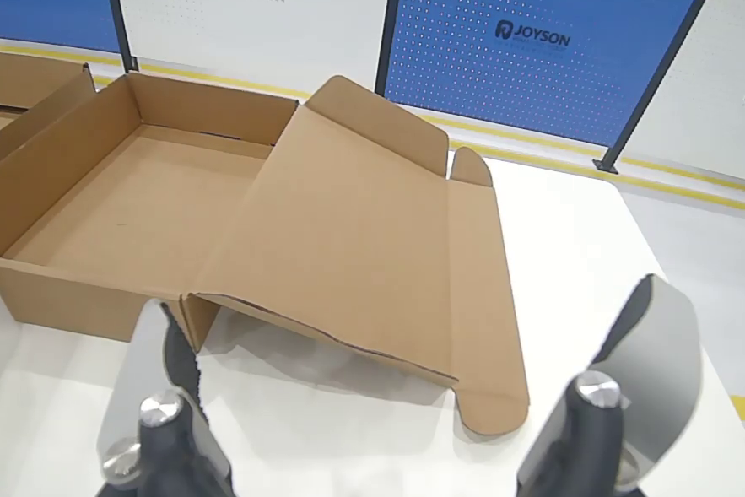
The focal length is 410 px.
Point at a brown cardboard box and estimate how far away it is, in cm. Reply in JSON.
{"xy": [341, 232], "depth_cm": 36.0}
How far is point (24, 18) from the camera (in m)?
2.198
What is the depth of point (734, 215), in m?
2.209
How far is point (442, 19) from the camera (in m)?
2.093
